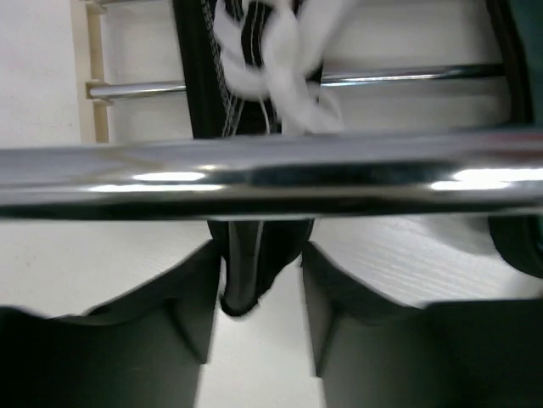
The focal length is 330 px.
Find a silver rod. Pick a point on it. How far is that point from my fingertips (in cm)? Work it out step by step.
Where the fingertips would meet: at (260, 245), depth ≈ 14.9 cm
Silver rod: at (276, 176), depth ≈ 8.3 cm
Ahead = object depth − fingertip depth = 8.3 − 14.9 = -6.6 cm
Right of the fingertips ≈ 0.6 cm
Down from the fingertips ≈ -2.4 cm
Total distance = √(ahead² + right² + down²) = √((-6.6)² + 0.6² + (-2.4)²) = 7.0 cm
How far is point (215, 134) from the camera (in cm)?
14.8
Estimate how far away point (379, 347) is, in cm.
7.4
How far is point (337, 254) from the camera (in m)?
0.12
